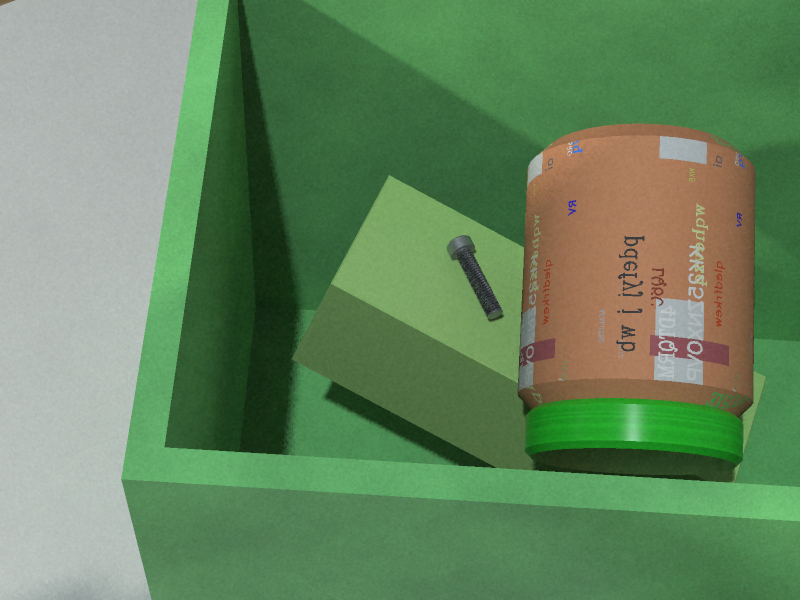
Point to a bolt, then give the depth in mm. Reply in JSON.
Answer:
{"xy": [474, 274], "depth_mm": 510}

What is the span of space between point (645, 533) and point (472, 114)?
0.204 meters

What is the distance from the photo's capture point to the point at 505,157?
57.0cm

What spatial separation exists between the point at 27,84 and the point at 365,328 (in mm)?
307

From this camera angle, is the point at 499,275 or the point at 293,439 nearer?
the point at 499,275

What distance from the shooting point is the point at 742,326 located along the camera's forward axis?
0.452 meters

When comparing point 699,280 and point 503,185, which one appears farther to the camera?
point 503,185

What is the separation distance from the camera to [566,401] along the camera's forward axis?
0.447m

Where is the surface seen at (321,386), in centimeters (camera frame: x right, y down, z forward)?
(-3.5, 3.8, 65.0)

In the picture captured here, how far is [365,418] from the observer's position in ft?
2.107

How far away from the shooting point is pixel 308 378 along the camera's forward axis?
651 mm

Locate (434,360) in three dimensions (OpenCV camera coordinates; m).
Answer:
(0.012, 0.021, 0.512)

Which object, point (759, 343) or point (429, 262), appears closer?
point (429, 262)

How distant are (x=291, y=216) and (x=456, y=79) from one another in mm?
110

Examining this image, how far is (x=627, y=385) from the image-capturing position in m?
0.435

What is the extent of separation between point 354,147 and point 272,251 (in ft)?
0.271

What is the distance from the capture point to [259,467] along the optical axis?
389mm

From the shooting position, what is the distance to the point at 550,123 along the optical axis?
551mm
